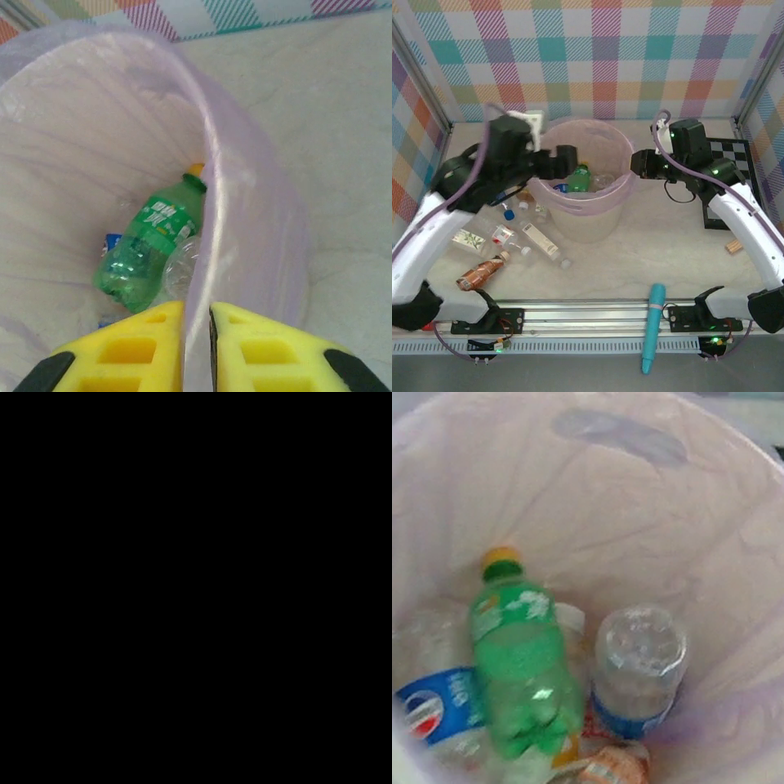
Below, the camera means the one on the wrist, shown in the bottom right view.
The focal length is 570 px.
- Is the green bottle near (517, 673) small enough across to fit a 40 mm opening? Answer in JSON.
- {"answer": false}
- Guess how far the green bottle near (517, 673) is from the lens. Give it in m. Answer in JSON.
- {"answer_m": 0.344}
